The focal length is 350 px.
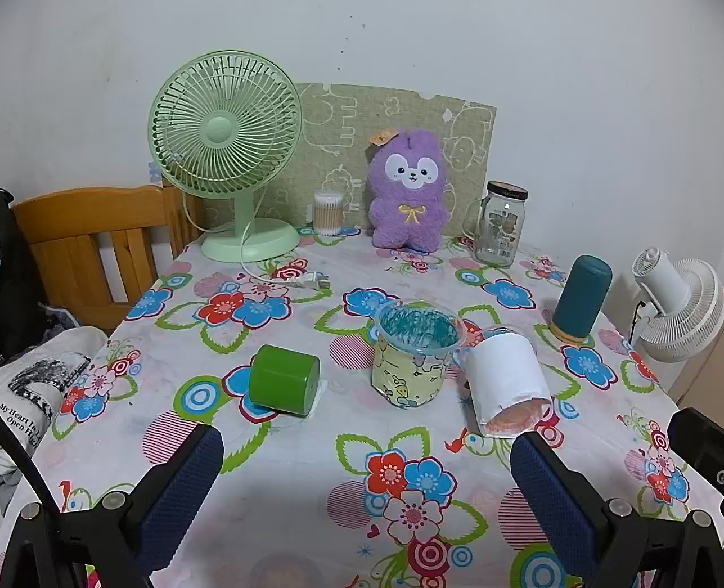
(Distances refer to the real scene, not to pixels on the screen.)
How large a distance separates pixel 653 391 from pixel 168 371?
0.577 meters

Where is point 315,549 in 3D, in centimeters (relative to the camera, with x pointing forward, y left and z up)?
(17.6, 3.0, -16.3)

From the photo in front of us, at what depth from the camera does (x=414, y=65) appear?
540mm

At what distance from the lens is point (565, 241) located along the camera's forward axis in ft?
2.346

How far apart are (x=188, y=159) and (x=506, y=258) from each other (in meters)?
0.530

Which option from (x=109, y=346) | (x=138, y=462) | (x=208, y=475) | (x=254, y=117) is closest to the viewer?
(x=208, y=475)

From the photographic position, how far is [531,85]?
54.6 cm

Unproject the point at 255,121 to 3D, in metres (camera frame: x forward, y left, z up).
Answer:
(0.402, 0.140, 0.230)

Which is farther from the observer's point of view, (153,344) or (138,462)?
(153,344)

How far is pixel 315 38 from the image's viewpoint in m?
0.505

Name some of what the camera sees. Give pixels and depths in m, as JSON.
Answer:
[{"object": "green fan", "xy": [226, 156], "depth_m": 0.414}, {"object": "wooden bedframe", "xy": [91, 241], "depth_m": 0.634}, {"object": "white-wrapped cup", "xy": [508, 387], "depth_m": 0.243}, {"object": "teal cup", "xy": [582, 300], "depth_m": 0.372}, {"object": "green cup", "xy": [284, 381], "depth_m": 0.256}, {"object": "purple plush", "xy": [409, 198], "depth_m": 0.568}]

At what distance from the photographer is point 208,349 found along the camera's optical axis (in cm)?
34.3

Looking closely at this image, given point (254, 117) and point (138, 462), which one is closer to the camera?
point (138, 462)

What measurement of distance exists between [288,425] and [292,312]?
17.0 cm

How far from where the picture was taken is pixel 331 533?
0.188m

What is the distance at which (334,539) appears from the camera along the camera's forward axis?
0.603 ft

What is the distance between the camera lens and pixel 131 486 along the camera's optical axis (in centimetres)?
19.1

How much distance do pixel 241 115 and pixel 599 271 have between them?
1.607 feet
